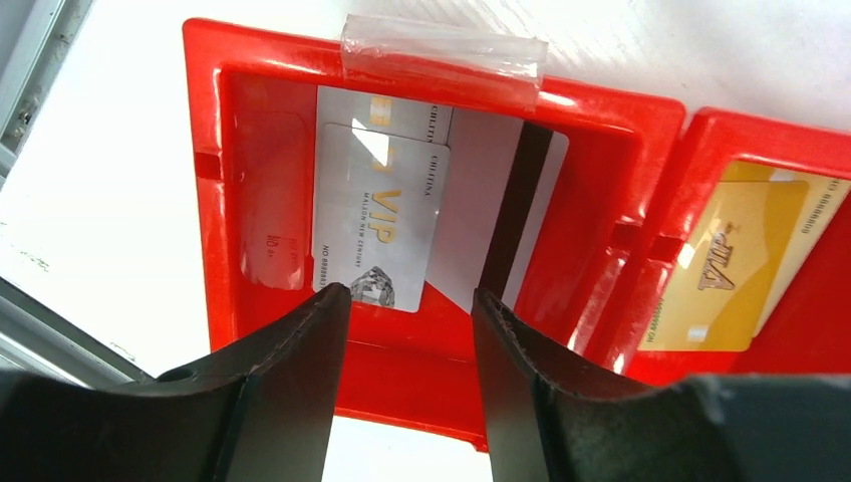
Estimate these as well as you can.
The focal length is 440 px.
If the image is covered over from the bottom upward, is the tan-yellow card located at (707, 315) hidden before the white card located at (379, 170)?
yes
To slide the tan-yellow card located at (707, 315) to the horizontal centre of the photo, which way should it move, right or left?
left
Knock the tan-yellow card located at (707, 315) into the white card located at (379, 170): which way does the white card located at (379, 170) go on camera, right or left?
left
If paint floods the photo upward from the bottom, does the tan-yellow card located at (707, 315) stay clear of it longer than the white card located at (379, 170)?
no
